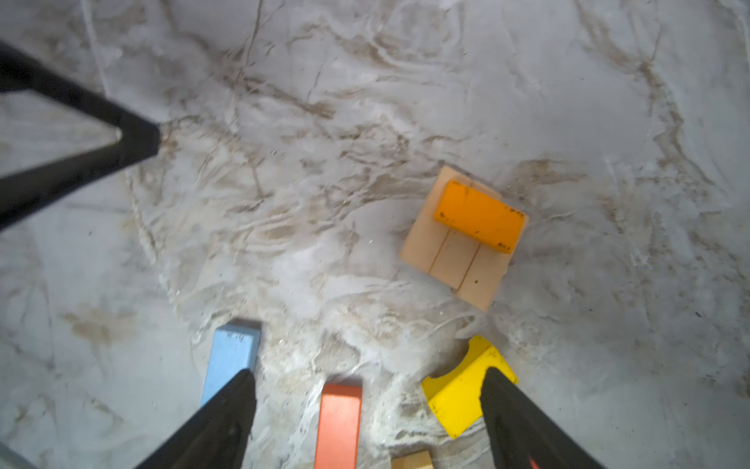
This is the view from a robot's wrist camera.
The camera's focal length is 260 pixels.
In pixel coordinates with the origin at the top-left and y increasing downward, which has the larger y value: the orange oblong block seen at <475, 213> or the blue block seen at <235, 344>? The blue block
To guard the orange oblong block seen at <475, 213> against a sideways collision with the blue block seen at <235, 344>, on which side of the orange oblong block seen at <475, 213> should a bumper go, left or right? Left
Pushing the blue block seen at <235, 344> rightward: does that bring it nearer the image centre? Yes
